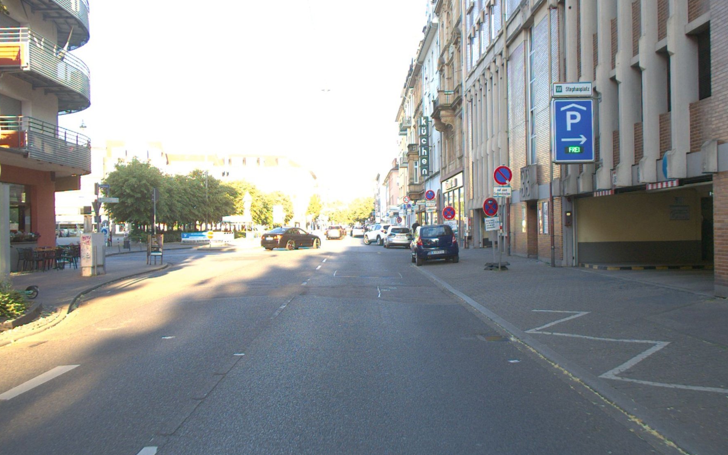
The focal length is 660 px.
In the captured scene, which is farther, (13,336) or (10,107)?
(10,107)

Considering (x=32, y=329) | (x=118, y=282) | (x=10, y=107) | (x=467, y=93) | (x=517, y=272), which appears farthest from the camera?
(x=467, y=93)

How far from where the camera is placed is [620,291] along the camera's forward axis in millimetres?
13663

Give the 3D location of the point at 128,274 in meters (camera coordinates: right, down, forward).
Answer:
(-8.21, 1.57, 23.20)

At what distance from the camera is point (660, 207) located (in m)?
21.3

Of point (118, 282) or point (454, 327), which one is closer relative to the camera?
point (454, 327)

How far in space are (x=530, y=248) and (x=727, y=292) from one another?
13.5 m

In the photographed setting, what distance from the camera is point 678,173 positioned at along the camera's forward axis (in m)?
13.1

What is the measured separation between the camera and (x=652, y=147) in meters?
14.4

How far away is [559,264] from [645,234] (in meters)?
2.91

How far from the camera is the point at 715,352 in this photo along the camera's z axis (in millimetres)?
7579

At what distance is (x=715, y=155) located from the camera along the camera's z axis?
11.8m

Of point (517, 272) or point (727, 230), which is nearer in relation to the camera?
point (727, 230)

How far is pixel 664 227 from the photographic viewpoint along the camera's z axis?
2126 cm

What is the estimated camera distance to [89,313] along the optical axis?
13.2 metres

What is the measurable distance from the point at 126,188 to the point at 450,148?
91.7ft

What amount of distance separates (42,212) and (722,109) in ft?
78.8

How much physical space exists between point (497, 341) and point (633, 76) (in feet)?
30.1

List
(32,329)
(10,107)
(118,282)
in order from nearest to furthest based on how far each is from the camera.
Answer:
1. (32,329)
2. (118,282)
3. (10,107)

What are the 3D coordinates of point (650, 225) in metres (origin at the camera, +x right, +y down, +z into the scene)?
(9.21, -0.07, 21.25)

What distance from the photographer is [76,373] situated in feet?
24.2

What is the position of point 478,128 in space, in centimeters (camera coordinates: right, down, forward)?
(605, -499, 3504)

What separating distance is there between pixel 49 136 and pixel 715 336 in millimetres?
25289
